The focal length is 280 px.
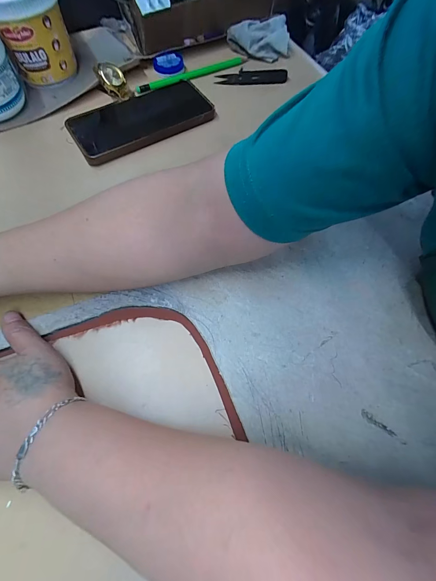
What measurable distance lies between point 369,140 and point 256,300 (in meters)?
0.144

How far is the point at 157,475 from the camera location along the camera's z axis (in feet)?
0.465

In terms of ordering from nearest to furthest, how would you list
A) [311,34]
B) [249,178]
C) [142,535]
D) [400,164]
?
[142,535]
[400,164]
[249,178]
[311,34]

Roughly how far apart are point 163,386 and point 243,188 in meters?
0.161

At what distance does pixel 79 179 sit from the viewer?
32.1cm

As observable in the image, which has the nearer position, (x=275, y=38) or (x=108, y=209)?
(x=108, y=209)

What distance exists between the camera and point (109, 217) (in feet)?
0.668

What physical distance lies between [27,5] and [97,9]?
13.4cm

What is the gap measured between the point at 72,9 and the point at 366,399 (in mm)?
627

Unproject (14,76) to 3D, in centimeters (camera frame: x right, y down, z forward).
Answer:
(-24.0, -25.3, 33.5)

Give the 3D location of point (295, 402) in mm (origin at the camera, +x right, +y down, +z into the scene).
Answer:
(60, 87, 219)

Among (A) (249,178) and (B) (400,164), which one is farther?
(A) (249,178)

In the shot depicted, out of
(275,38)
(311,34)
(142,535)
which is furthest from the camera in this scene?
(311,34)

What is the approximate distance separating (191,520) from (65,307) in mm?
197

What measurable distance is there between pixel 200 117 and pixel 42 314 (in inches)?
11.38

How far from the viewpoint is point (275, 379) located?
0.742ft

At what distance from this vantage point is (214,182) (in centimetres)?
20.7

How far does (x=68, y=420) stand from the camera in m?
0.172

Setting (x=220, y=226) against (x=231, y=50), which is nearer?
(x=220, y=226)

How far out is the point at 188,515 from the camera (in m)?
0.128

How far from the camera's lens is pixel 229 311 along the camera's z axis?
251mm

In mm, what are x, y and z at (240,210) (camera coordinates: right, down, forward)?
(16, -58, 203)

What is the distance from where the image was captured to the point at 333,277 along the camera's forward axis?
26.7 centimetres
